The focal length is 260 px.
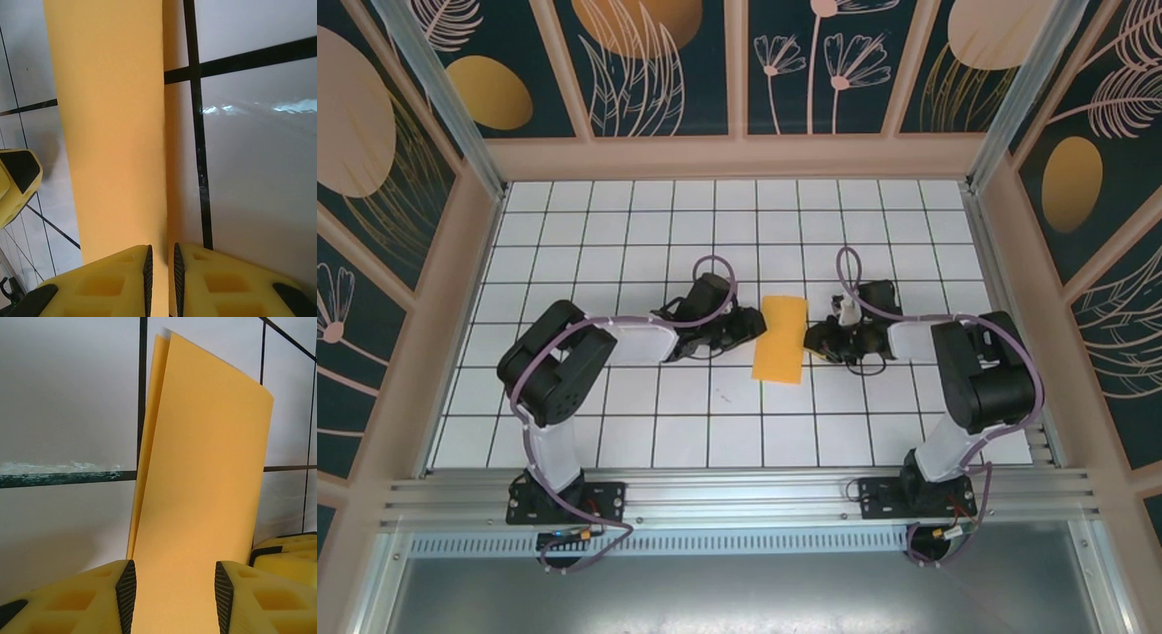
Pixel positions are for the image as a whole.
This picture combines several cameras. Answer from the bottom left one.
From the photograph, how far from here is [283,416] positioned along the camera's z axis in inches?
7.85

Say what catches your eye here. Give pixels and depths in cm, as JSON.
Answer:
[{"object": "paper", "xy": [205, 482], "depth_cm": 14.0}]

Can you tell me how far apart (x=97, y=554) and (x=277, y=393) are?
170 mm

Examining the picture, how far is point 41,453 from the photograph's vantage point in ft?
0.28

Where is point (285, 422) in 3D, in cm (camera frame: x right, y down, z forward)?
(10.2, -4.2, 20.3)

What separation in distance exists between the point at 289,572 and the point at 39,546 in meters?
0.13

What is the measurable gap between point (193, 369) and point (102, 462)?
0.07 metres

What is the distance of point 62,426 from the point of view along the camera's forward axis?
0.09 meters

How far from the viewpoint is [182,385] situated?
12.4cm

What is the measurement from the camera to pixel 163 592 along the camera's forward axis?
0.13 metres

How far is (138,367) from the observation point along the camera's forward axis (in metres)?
0.11

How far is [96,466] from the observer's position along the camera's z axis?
3.89 inches

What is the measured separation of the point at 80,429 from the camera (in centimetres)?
9.4

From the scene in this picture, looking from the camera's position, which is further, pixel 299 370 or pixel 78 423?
pixel 299 370

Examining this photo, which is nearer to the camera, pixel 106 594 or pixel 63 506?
pixel 106 594

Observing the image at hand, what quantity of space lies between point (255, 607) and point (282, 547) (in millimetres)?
132

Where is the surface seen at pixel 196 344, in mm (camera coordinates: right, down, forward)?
(19, -65, 129)

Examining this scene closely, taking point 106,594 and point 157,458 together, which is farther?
point 157,458
